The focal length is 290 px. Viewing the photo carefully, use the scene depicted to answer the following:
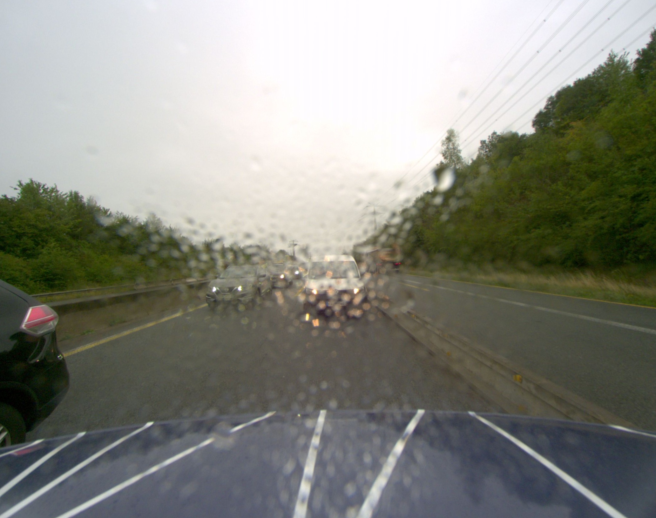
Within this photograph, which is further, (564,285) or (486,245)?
(486,245)

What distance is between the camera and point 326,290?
303 inches

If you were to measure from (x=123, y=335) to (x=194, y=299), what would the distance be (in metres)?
5.89

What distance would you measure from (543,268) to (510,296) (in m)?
7.65

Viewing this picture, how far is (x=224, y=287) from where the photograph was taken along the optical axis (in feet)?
32.5

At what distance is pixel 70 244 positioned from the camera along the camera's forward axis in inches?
1394

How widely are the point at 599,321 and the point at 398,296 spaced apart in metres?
6.91

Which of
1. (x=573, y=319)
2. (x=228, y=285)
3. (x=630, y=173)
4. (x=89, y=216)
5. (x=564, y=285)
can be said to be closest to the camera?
(x=573, y=319)

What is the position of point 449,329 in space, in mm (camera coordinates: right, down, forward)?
(2946, 1706, 7028)

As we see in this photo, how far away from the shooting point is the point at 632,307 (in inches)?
346

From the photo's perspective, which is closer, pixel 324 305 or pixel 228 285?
pixel 324 305

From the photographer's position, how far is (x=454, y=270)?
1023 inches

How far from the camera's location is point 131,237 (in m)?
47.7

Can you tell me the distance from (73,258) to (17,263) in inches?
235

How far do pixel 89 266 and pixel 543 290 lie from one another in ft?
153

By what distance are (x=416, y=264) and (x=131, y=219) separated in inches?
1915

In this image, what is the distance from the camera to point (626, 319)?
723 centimetres

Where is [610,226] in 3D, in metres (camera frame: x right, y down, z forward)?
(12.35, -1.40, 12.88)

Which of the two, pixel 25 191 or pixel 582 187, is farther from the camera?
pixel 25 191

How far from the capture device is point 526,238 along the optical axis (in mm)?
17571

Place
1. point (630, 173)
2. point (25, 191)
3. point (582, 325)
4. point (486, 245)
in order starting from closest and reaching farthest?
point (582, 325) < point (630, 173) < point (486, 245) < point (25, 191)

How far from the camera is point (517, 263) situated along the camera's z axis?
1972cm

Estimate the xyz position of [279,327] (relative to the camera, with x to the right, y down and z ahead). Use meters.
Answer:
(-1.31, 1.83, 7.60)
